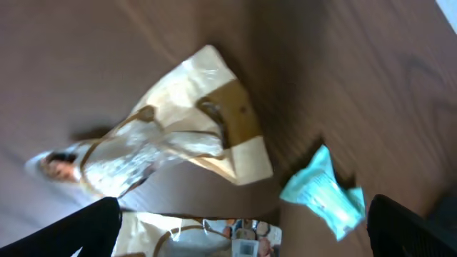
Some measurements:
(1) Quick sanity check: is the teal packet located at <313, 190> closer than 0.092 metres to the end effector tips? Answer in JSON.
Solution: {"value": false}
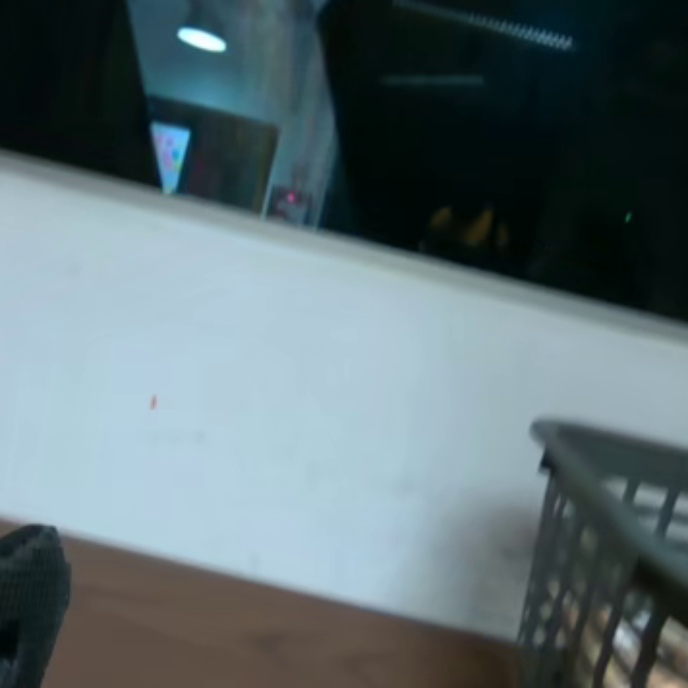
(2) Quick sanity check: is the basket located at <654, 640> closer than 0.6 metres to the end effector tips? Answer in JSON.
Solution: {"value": true}
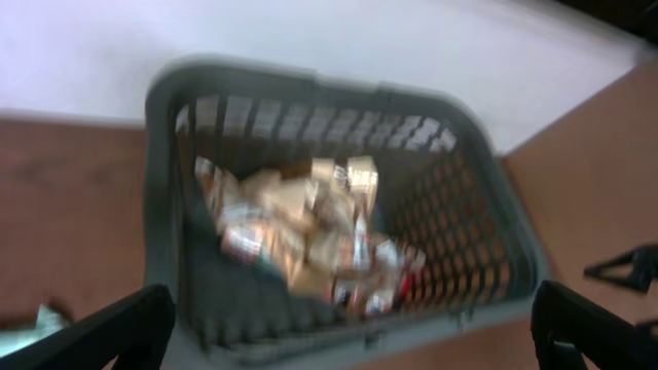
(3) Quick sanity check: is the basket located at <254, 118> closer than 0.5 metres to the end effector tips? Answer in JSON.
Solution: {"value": true}
